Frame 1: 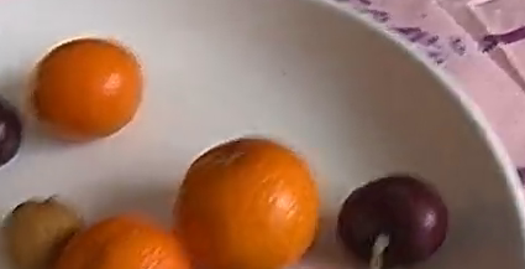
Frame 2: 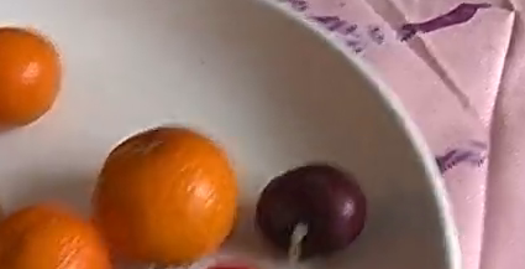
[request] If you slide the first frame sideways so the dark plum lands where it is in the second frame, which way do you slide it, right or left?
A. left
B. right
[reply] A.
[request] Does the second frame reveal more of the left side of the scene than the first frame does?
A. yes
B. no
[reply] B.
